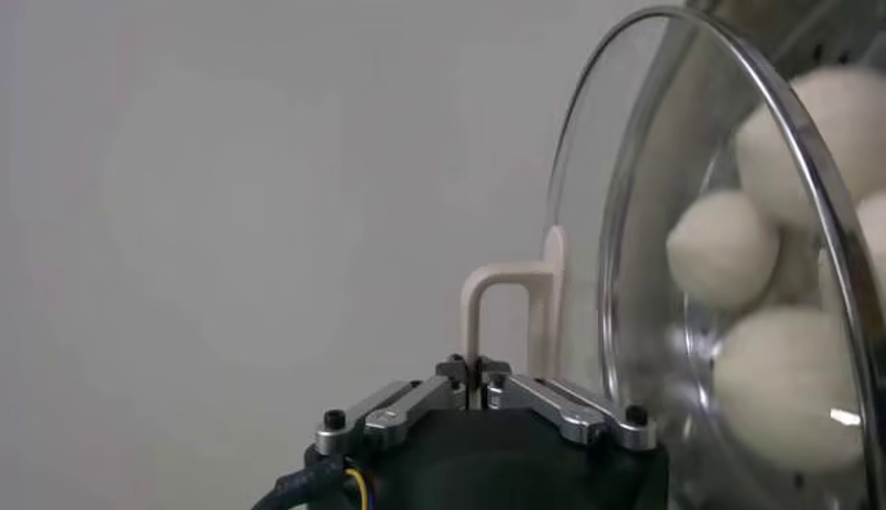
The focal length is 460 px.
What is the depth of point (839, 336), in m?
0.20
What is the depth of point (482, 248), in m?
0.54
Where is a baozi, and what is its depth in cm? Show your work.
Location: (720, 247)
Opposite edges: (681, 218), (767, 281)
Apparent size = sqrt((767 - 681)^2 + (281 - 218)^2) = 107 px
Physical size ≈ 6.1 cm
Depth = focal length * physical size / apparent size = 460 * 6.1 / 107 = 26.2 cm
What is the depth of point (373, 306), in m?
0.54
